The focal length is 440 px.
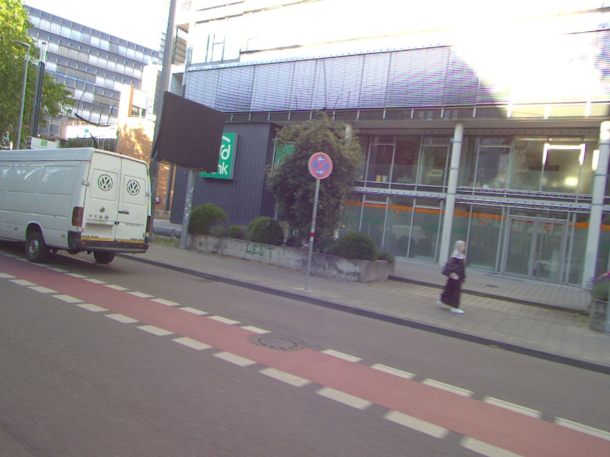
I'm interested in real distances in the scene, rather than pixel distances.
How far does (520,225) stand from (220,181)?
54.1 feet

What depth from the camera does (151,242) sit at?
10371 millimetres

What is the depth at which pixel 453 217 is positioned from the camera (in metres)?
20.1

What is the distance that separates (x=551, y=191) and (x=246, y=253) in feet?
43.5

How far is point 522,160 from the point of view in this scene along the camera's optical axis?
2348 centimetres

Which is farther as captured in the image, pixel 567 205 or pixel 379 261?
pixel 567 205

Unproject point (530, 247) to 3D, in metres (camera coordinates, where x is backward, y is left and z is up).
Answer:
(-18.46, -9.73, -0.78)

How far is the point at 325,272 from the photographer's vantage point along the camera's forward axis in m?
12.9

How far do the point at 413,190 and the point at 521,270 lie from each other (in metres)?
5.98

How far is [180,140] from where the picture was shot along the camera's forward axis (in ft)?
47.0

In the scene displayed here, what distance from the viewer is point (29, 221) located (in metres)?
10.2

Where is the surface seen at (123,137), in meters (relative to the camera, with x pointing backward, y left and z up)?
(-57.55, 23.62, 11.45)

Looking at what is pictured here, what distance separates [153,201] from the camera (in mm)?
10345

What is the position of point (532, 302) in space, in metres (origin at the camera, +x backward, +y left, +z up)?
(-11.61, -6.18, -1.93)

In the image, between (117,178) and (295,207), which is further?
(295,207)

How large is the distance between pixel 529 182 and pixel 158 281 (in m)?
15.9

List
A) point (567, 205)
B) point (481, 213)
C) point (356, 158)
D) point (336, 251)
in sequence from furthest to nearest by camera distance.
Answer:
point (481, 213) > point (567, 205) > point (356, 158) > point (336, 251)

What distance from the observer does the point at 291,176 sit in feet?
43.0

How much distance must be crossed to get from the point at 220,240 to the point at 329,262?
446cm

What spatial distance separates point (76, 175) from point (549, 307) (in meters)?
11.9

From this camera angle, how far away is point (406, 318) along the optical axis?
8596mm

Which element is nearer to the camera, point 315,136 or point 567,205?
point 315,136

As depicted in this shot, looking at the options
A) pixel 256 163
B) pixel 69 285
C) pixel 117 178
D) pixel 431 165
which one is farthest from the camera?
pixel 256 163
